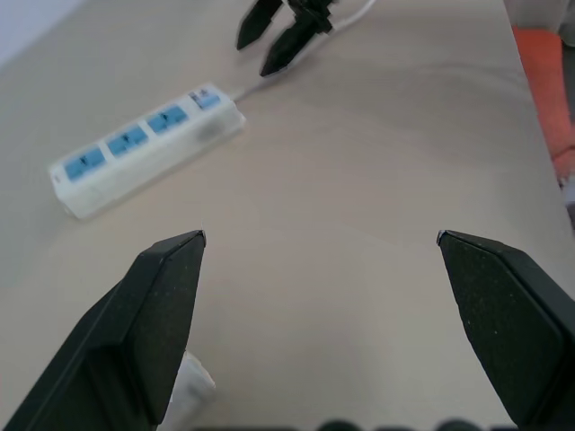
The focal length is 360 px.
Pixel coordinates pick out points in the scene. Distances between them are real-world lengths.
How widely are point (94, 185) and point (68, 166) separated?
3.8cm

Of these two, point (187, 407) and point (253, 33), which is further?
point (253, 33)

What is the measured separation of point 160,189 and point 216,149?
6.3 centimetres

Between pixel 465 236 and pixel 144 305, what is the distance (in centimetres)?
7.7

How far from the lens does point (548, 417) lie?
0.202ft

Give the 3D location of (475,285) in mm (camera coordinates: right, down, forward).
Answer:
(45, 16, 83)

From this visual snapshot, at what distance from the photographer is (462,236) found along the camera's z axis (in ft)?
0.297

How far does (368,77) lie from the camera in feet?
1.170

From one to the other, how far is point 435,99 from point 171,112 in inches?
9.58

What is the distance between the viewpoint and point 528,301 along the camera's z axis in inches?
2.55

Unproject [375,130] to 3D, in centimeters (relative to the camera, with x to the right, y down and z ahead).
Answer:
(7.6, -7.5, 30.3)

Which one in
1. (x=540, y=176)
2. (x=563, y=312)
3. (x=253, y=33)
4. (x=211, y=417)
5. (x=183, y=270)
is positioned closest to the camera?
(x=563, y=312)

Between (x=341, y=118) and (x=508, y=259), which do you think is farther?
(x=341, y=118)

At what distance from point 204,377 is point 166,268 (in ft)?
0.468

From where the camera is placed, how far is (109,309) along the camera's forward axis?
6.3 cm

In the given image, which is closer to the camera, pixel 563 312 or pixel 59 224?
pixel 563 312

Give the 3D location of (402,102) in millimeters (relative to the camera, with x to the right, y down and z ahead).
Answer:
(106, -105, 322)

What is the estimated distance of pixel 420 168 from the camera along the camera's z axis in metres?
0.267

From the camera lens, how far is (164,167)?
321 millimetres

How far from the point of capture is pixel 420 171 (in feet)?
0.871

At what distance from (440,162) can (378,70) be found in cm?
14.6

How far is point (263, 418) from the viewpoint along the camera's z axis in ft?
0.584

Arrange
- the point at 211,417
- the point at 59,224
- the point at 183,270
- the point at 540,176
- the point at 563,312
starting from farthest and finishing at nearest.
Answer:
the point at 59,224 → the point at 540,176 → the point at 211,417 → the point at 183,270 → the point at 563,312
